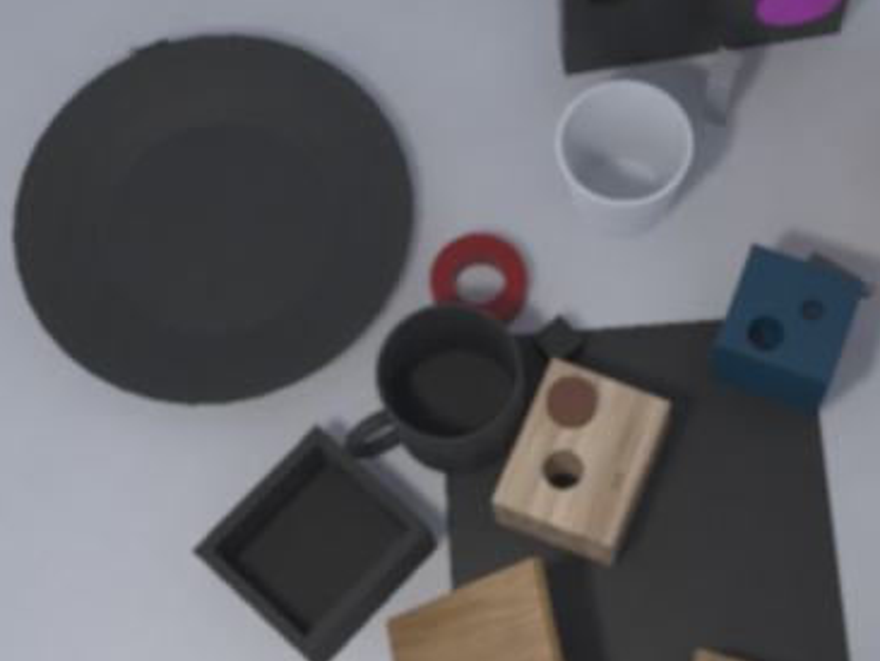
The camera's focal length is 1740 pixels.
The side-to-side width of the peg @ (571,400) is 30 mm.
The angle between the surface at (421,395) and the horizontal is 0°.
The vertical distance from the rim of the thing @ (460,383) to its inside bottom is 75 mm.
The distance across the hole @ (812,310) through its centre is 14 mm.
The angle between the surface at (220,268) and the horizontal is 0°.
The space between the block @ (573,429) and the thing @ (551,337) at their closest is 6 mm.
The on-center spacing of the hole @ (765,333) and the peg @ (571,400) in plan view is 118 mm.
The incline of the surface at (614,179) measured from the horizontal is 0°.
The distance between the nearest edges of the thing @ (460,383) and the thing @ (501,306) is 10 mm.
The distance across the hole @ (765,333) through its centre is 22 mm.
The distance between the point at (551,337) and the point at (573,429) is 74 mm.
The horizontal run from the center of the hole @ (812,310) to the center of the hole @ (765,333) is 31 mm.
